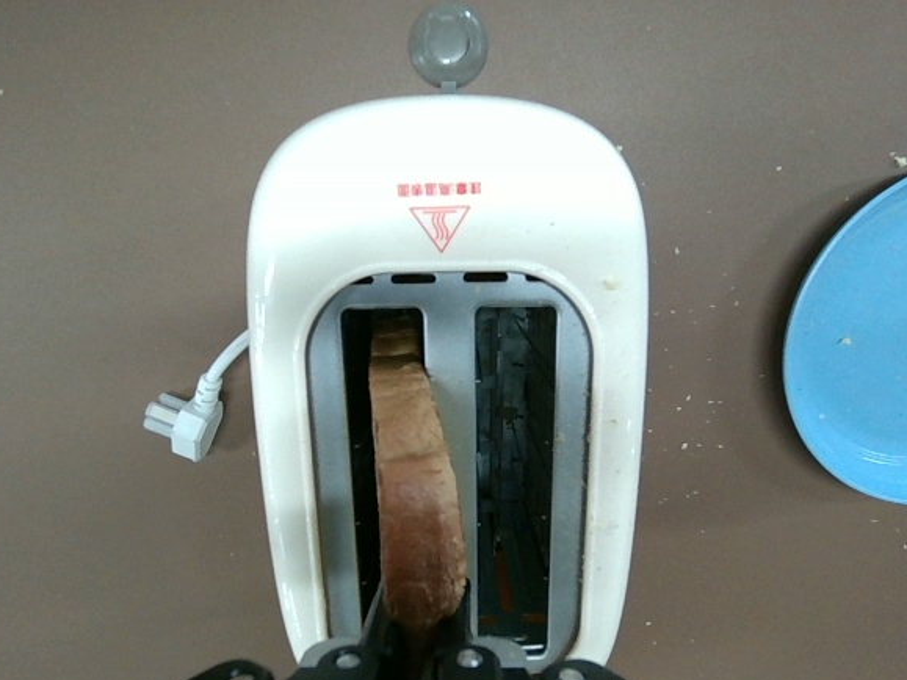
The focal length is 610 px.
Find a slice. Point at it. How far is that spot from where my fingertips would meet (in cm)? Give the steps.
Where the fingertips would meet: pixel (423, 612), depth ≈ 16.4 cm
Slice: pixel (417, 478), depth ≈ 13.3 cm
Forward = object depth - fingertip depth = 13.3 - 16.4 = -3.1 cm
Right of the fingertips ≈ 0.1 cm
Down from the fingertips ≈ -4.1 cm
Straight-line distance = sqrt(forward^2 + right^2 + down^2) = sqrt((-3.1)^2 + 0.1^2 + (-4.1)^2) = 5.1 cm
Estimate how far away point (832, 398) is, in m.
0.355
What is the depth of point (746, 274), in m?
0.343
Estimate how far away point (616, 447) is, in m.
0.197
